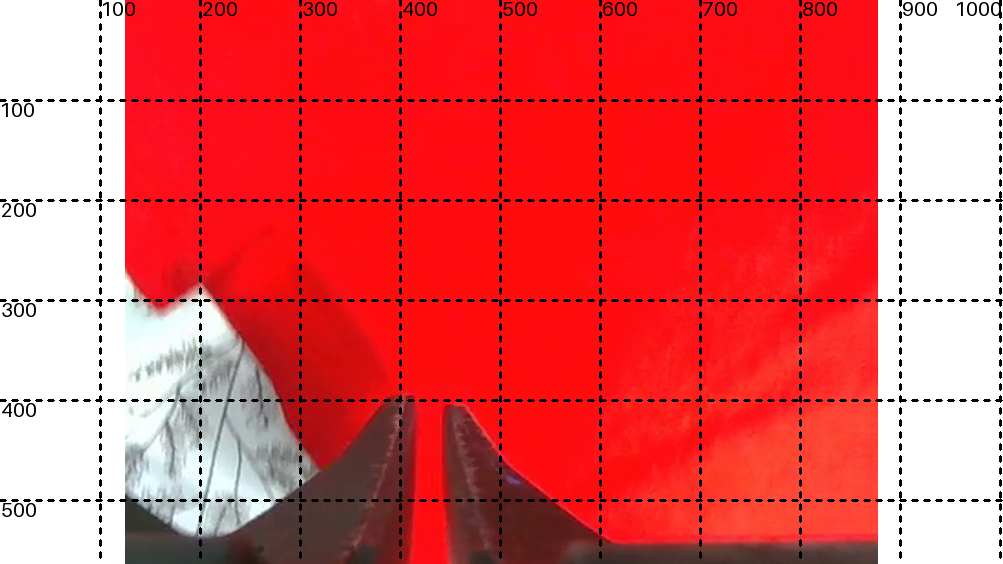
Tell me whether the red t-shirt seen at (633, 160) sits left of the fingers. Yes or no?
no
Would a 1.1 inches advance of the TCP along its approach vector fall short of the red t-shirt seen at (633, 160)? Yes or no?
yes
